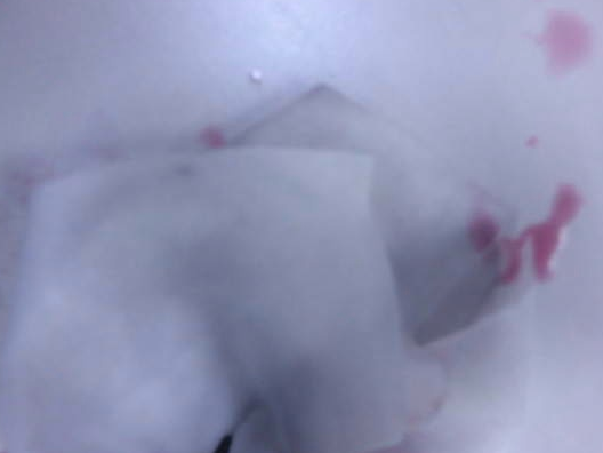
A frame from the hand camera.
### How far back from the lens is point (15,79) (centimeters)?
Estimated at 9.3 cm.

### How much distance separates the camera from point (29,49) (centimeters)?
Roughly 9.2 cm from the viewpoint.

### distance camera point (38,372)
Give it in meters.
It's 0.097 m away.

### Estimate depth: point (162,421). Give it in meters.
Depth: 0.100 m.

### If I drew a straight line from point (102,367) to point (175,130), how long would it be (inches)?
About 1.8 in, straight-line.

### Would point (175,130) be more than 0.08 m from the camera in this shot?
yes

